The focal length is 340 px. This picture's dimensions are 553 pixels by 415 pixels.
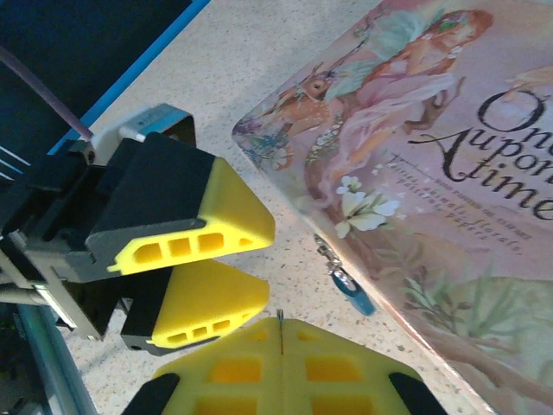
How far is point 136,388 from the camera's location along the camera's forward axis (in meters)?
0.272

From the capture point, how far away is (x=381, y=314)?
0.223 meters

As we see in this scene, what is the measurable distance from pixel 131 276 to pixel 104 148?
7.3cm

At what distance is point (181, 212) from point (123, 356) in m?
0.238

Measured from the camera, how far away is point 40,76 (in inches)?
21.55

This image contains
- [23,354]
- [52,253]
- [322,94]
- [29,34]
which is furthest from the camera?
[29,34]

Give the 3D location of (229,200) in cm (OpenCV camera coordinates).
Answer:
(-1.8, -0.4, 13.0)

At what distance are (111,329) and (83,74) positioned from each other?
1.576 feet

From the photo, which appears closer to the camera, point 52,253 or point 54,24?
point 52,253

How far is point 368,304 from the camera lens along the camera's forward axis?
0.724ft

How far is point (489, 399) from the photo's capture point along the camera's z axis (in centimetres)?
11.4

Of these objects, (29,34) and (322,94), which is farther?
(29,34)

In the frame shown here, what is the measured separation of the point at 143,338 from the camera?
0.167m

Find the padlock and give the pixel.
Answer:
(358, 298)

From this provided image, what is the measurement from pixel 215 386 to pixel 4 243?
100mm

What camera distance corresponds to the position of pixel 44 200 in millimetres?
128

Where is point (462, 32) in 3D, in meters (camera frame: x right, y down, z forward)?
(0.110, -0.107, 0.200)

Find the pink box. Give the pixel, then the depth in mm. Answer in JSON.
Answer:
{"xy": [449, 173], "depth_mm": 161}

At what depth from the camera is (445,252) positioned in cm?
14.3
